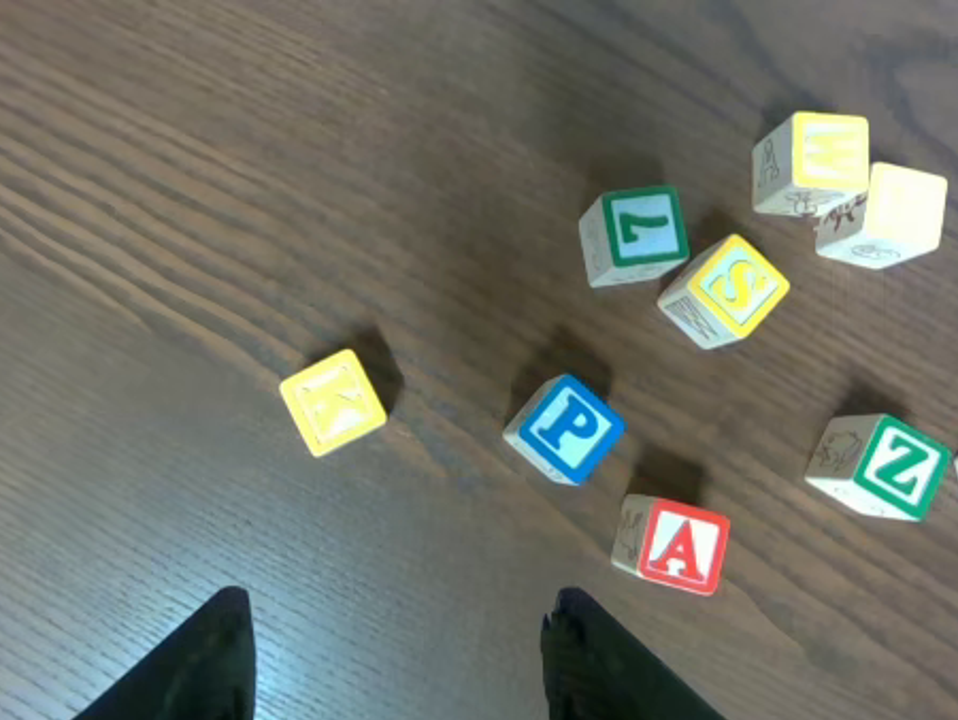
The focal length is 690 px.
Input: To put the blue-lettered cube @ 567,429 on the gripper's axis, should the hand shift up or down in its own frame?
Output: Down
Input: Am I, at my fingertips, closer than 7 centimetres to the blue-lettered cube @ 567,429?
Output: No
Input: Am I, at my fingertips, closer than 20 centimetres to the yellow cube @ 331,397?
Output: Yes
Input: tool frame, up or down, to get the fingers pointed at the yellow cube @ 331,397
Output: Down
